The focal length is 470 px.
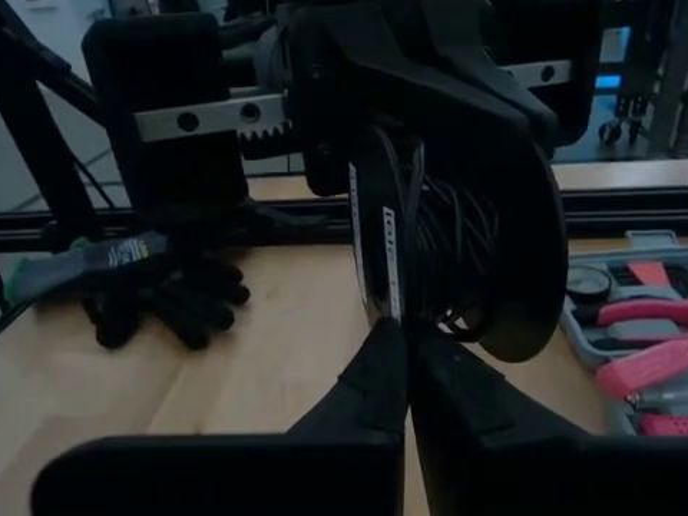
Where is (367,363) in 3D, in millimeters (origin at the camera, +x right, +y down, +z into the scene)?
(4, 18, 80)

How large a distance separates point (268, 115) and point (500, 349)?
103mm

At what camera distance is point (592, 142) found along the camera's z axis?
2404 millimetres

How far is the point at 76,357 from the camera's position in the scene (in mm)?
403

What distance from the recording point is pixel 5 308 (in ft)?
1.574

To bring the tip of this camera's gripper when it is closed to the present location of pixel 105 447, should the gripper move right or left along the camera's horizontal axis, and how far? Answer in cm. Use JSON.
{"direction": "left", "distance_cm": 3.3}

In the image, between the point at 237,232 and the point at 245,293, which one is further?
the point at 237,232

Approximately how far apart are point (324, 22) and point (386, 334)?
0.311 feet

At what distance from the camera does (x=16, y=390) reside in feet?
1.244

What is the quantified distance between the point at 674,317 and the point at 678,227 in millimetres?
142

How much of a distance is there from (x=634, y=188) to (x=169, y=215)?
497mm

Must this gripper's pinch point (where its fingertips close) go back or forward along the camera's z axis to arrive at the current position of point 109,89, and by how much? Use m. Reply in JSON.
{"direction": "forward", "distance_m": 0.034}

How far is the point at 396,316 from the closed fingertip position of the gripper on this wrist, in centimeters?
0.6

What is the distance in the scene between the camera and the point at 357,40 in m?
0.133

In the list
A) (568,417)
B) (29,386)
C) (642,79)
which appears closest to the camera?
(568,417)

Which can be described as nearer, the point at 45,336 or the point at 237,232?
the point at 45,336

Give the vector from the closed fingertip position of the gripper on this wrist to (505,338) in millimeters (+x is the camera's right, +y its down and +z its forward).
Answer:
(29, 3, 15)

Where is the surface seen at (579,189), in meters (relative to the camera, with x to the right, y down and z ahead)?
(0.258, -0.075, 0.497)

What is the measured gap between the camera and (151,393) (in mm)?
357

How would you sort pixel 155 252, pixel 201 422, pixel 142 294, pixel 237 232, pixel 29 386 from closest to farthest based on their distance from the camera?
pixel 201 422 → pixel 29 386 → pixel 142 294 → pixel 155 252 → pixel 237 232

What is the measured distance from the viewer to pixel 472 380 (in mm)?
73

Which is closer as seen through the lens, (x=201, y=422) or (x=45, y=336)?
(x=201, y=422)

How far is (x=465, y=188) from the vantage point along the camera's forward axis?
0.118 meters

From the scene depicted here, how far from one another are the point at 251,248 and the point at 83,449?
0.490 meters

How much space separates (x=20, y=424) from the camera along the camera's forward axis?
348 millimetres

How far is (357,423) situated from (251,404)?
0.972ft

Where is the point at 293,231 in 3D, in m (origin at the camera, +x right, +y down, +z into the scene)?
(-0.055, -0.029, 0.507)
